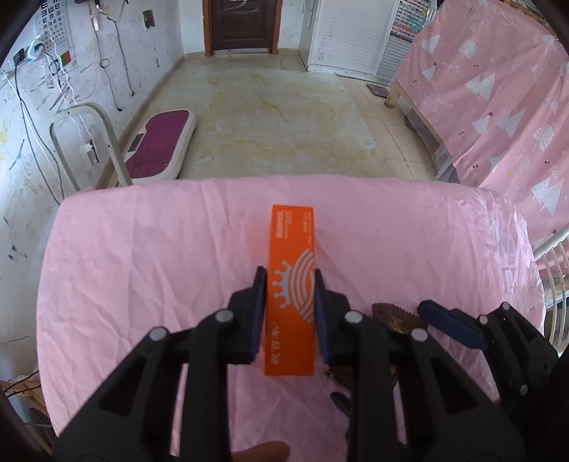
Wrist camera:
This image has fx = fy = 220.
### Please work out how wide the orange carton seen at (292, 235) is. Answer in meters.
around 0.023 m

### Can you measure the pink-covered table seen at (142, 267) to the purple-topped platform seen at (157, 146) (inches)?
around 46.4 in

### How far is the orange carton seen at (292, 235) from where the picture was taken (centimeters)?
around 11.6 cm

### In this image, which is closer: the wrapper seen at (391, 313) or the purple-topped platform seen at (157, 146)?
the wrapper

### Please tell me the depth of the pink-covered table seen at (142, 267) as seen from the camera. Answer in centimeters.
around 11.7 cm

